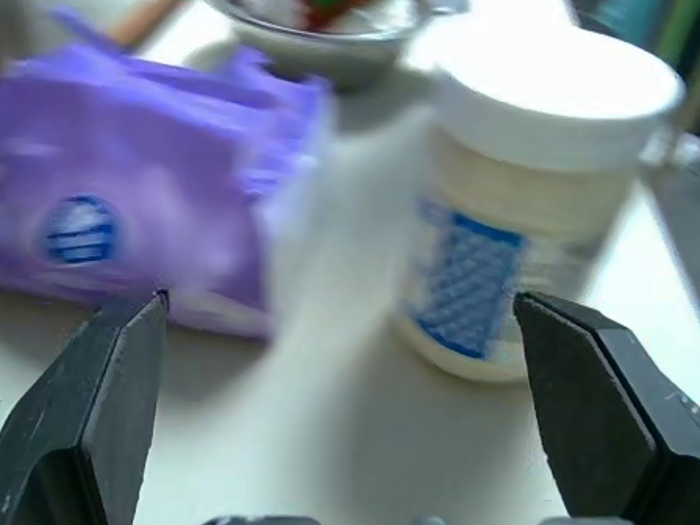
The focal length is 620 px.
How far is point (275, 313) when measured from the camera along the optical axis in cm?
21.1

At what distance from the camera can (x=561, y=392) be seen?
96mm

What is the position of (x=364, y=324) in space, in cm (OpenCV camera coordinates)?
(0.5, 2.3, 22.9)

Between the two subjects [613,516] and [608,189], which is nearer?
[613,516]

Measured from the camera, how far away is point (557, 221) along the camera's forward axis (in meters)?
0.169

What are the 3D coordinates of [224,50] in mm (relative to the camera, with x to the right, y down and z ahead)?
(-83, -140, 403)

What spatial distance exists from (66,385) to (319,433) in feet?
0.421

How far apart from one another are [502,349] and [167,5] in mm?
364

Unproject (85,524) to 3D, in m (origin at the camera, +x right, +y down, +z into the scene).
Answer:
(-0.031, 0.031, 0.068)

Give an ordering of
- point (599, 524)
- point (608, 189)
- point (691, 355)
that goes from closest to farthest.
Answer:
1. point (599, 524)
2. point (608, 189)
3. point (691, 355)

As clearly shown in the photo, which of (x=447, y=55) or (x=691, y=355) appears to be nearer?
(x=447, y=55)

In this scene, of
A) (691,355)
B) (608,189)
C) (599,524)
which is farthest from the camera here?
(691,355)

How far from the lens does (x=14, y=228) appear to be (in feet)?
0.653

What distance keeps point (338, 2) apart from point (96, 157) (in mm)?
220

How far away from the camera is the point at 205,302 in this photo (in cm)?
20.0

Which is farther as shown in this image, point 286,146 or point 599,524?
point 286,146

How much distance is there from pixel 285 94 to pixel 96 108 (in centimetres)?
8.1

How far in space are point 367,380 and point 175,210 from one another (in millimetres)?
85

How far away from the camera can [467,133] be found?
0.538 feet

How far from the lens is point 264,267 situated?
7.58 inches

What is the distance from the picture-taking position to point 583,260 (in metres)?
0.182

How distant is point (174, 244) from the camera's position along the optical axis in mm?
192

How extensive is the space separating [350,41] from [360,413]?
218 millimetres
